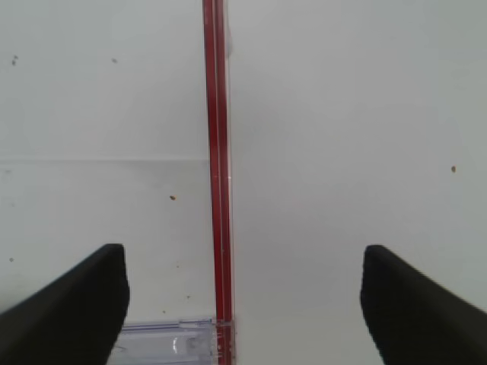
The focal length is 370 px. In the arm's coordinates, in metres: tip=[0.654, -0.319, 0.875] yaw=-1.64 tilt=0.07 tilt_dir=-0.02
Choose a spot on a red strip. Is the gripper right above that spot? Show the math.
Red strip: at (211, 13)
Spot straight below the gripper: (244, 174)
Error right in the image ~ -0.017 m
Error up in the image ~ 0.087 m
Image right, in the arm's axes = (cos(yaw), sin(yaw)) = (cos(-1.64), sin(-1.64)) = (-0.069, -0.998)
Image up, in the arm's axes = (-sin(yaw), cos(yaw)) = (0.998, -0.069)
Move = error right * image right + error up * image up = -0.017 * (-0.069, -0.998) + 0.087 * (0.998, -0.069) = (0.088, 0.011) m
Target = tip + move = (0.654, -0.319) + (0.088, 0.011) = (0.742, -0.308) m
Distance to move = sqrt(0.088**2 + 0.011**2) = 0.089 m
Lined up (within 0.02 m)? 0.089 >= 0.02, so no
